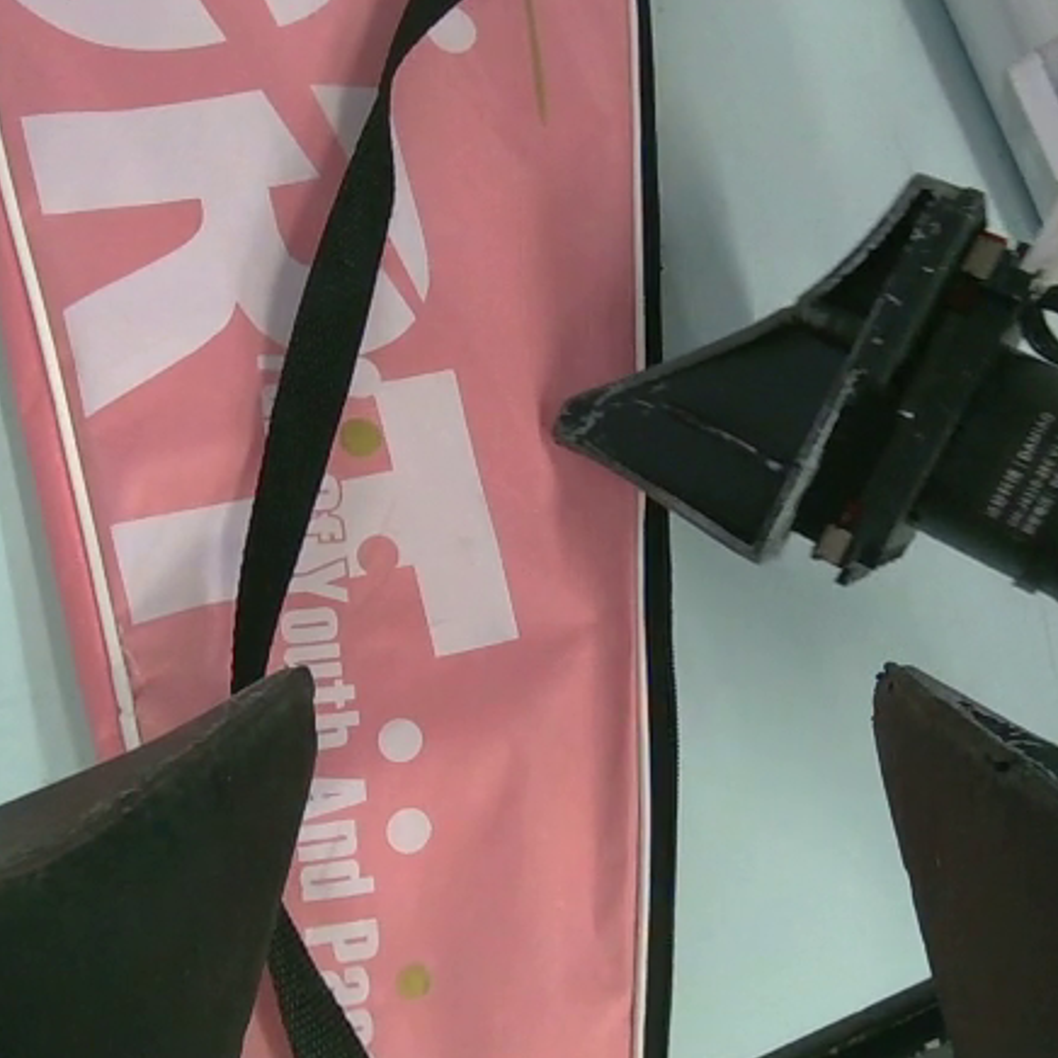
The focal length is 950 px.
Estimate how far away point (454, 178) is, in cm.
28.9
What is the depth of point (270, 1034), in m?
0.239
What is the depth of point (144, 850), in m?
0.093
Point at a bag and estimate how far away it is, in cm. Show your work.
Location: (158, 137)
Endpoints: (58, 576), (666, 552)
Size in the image = √((666 - 58)² + (576 - 552)²) = 608 px
Physical size ≈ 17.4 cm
Depth = focal length × physical size / size in the image = 950 × 17.4 / 608 = 27.2 cm
